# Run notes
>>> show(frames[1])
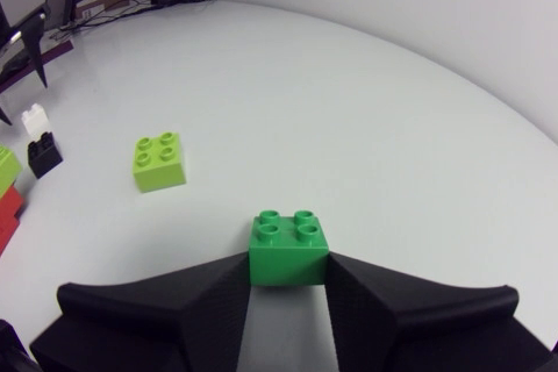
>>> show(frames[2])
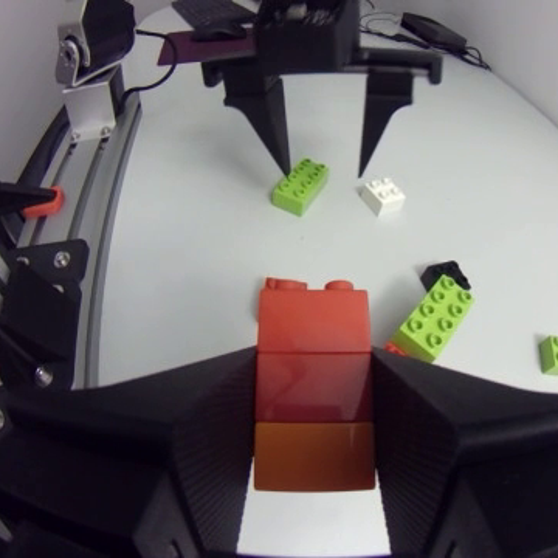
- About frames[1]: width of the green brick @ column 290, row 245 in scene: 3.2 cm
